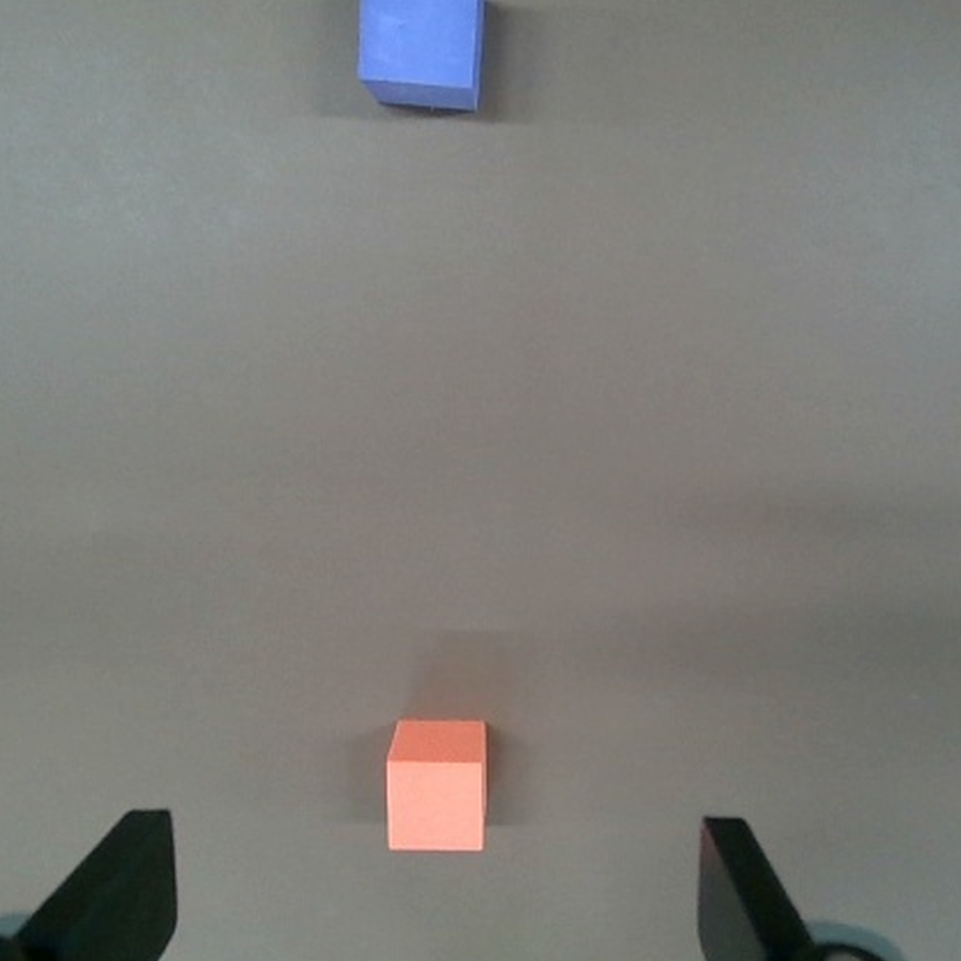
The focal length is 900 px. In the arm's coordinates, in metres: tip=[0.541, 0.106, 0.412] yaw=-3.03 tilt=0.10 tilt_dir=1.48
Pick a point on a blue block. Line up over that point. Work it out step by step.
Blue block: at (418, 3)
Going straight down, the gripper lands at: (493, 462)
Offset right in the picture ≈ -0.035 m
Offset up in the picture ≈ 0.248 m
Picture right, in the arm's axes = (cos(yaw), sin(yaw)) = (cos(-3.03), sin(-3.03)) = (-0.994, -0.111)
Picture up, in the arm's axes = (-sin(yaw), cos(yaw)) = (0.111, -0.994)
Move = offset right × picture right + offset up × picture up = -0.035 × (-0.994, -0.111) + 0.248 × (0.111, -0.994) = (0.062, -0.243) m
Target = tip + move = (0.541, 0.106) + (0.062, -0.243) = (0.603, -0.137) m
Length of the move = √(0.062² + (-0.243)²) = 0.251 m
Lined up before moving (within 0.02 m)? 0.251 ≥ 0.02, so no
